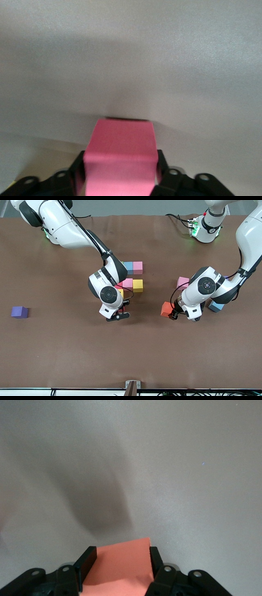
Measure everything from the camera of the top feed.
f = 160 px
the pink block at pixel x=122, y=151 target offset from fingertips:
0 inches to the right, 1 inch up, 1 inch back.
